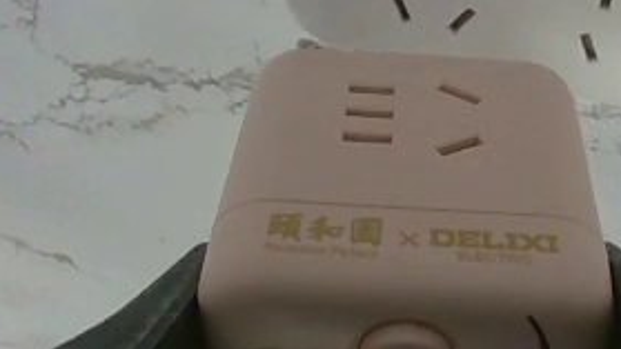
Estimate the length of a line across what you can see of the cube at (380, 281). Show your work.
Real size ≈ 5.4 cm
Edge pixels: (202, 271), (611, 295)
Apparent size = √((611 − 202)² + (295 − 271)²) = 410 px
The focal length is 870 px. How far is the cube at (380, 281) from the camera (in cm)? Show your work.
Distance from the camera = focal length × real size ÷ apparent size = 870 × 5.4 ÷ 410 = 11.5 cm
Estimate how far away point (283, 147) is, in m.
0.128
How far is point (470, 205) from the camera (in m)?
0.121
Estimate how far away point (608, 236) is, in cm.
25.0
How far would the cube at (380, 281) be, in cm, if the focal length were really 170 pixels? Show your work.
Distance from the camera = focal length × real size ÷ apparent size = 170 × 5.4 ÷ 410 = 2.2 cm
